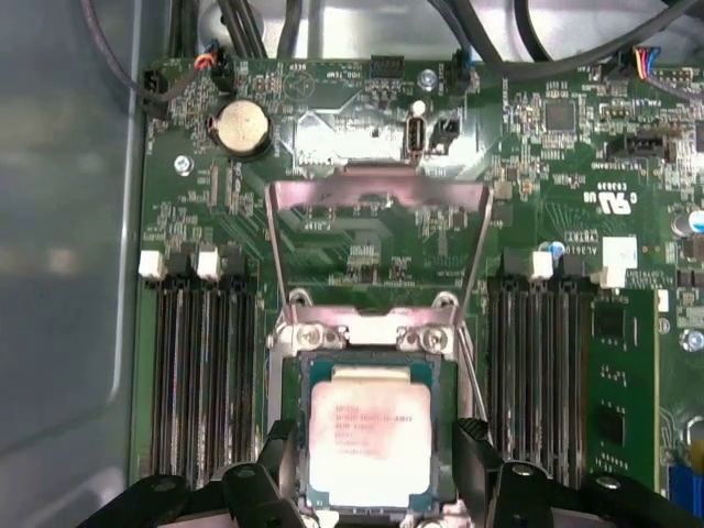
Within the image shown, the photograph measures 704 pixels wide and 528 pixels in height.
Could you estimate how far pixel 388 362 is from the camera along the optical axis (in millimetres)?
159

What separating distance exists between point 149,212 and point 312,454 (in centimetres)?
11.0

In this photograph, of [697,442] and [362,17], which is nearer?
[697,442]

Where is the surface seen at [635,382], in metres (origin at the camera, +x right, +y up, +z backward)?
(0.089, -0.035, -0.135)

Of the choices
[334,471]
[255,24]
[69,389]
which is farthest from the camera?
[255,24]

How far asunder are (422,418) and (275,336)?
0.200ft

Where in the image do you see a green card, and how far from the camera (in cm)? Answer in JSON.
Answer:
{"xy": [622, 384], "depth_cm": 14.0}

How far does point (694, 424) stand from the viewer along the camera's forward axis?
16.1 cm

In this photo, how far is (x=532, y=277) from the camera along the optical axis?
0.487 ft

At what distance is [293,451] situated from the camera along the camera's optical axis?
0.451ft

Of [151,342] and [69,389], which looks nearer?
[69,389]

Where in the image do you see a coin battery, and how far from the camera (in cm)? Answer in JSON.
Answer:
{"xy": [242, 127], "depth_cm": 16.4}

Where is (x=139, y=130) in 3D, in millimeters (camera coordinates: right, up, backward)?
(-82, 54, -169)

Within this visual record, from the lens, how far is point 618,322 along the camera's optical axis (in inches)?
5.56

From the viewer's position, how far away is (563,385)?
0.159 meters

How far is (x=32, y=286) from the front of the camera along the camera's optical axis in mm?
118

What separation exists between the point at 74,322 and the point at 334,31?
6.02 inches

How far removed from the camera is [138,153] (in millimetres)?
168

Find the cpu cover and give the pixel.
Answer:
[380, 186]

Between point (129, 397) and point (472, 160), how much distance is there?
159mm
